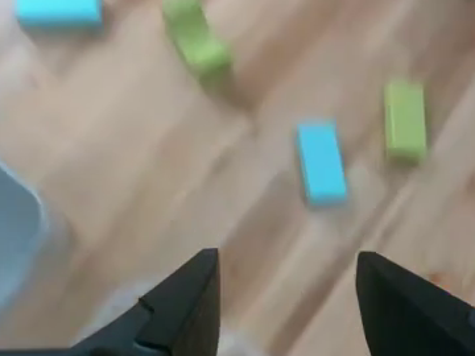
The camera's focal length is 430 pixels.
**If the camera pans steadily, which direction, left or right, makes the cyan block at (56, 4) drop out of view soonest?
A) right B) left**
A

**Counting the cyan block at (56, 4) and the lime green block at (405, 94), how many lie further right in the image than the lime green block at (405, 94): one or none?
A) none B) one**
A

